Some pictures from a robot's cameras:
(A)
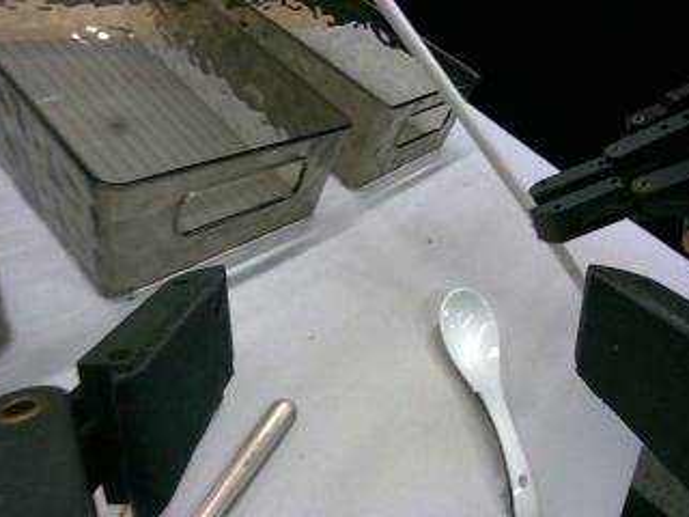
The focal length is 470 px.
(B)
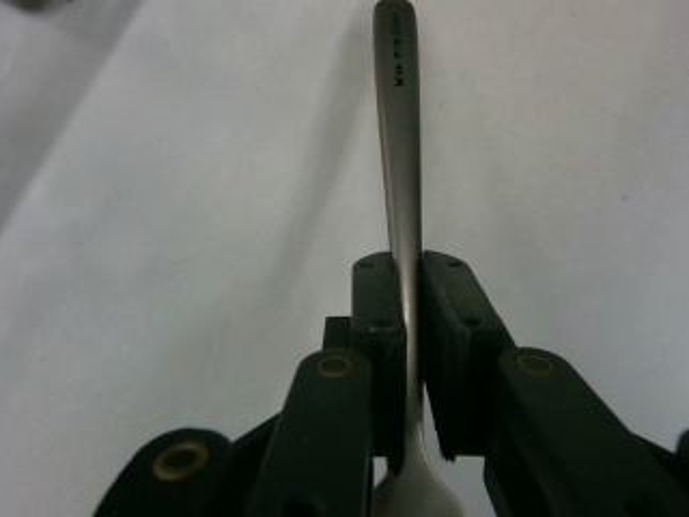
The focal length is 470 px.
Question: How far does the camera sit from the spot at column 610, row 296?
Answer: 5.9 inches

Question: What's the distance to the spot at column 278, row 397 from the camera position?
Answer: 5.8 inches

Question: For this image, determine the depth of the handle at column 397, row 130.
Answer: 4.0 inches

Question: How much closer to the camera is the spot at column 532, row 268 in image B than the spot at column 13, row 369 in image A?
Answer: 2.1 inches

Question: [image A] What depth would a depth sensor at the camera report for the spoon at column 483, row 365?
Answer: 10.9 inches

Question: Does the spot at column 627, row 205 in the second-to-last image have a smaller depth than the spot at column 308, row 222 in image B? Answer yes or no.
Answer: no

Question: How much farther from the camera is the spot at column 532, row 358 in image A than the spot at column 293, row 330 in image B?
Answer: 6.4 inches

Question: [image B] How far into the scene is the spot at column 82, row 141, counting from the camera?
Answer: 6.0 inches

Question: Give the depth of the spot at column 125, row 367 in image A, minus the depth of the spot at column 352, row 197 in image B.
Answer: -3.4 inches

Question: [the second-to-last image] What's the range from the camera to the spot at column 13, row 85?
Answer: 8.3 inches

